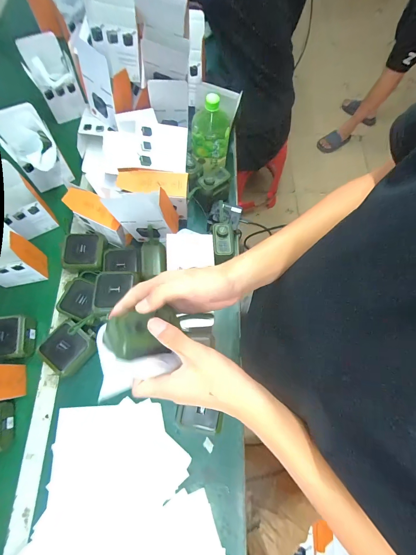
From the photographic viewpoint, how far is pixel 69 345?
542 mm

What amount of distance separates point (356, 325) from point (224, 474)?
45.4cm

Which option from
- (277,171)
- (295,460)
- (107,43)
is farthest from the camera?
(277,171)

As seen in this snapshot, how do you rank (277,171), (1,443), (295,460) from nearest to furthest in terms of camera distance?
(295,460), (1,443), (277,171)

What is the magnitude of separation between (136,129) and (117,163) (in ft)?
0.28

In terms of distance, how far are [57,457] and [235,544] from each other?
0.38 meters

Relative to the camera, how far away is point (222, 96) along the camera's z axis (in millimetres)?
580

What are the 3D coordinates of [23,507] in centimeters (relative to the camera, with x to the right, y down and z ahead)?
(-34.0, 42.5, 48.7)

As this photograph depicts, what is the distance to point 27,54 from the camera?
65.5 cm

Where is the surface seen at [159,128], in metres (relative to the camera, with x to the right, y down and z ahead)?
(-0.105, -0.319, 0.566)

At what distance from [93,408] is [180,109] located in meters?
0.76

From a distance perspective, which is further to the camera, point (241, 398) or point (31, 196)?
point (31, 196)

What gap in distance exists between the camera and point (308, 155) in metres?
1.77

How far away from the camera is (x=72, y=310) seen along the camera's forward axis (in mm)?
565

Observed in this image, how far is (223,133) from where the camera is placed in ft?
2.11

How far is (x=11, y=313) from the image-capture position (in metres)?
0.62

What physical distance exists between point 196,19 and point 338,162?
1534mm

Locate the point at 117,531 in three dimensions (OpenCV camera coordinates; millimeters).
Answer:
(-167, 471, 489)

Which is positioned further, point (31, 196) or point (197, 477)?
point (31, 196)

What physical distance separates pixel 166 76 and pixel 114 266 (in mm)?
461

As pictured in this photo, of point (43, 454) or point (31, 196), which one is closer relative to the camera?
point (43, 454)

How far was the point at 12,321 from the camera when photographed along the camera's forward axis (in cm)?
56.1

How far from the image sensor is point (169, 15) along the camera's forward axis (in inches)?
20.97
